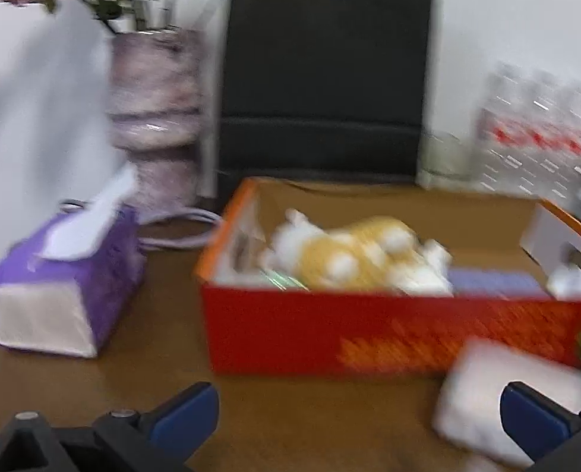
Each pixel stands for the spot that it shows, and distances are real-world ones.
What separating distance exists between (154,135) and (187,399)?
0.452 m

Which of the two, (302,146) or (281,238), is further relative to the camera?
(302,146)

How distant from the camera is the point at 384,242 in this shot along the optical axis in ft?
1.118

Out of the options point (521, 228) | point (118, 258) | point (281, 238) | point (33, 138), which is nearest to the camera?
point (118, 258)

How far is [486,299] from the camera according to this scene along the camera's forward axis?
0.245 m

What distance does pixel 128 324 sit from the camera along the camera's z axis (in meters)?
0.343

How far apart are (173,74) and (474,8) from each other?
0.425 m

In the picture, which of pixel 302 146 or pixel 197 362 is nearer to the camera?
pixel 197 362

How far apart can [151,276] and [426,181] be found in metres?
0.395

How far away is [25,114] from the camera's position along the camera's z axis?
632 millimetres

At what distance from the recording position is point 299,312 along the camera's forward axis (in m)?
0.258

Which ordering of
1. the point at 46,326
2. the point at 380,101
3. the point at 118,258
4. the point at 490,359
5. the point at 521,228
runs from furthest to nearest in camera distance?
the point at 380,101 > the point at 521,228 > the point at 118,258 > the point at 46,326 > the point at 490,359

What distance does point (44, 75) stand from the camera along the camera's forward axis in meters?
0.608

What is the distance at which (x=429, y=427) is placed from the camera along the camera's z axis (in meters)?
0.238

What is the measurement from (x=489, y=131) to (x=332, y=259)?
15.14 inches

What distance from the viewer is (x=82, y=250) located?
27.7cm

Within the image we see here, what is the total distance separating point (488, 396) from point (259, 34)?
44.9 cm

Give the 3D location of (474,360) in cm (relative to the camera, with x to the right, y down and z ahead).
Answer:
(10.5, 7.1, 23.1)

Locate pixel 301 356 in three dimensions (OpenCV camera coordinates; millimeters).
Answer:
(6, 75, 272)

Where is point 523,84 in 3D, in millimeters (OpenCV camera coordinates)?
(341, -239, 578)

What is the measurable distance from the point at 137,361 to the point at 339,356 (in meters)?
0.147

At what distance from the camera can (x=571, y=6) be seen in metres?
0.524

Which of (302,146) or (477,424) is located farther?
(302,146)
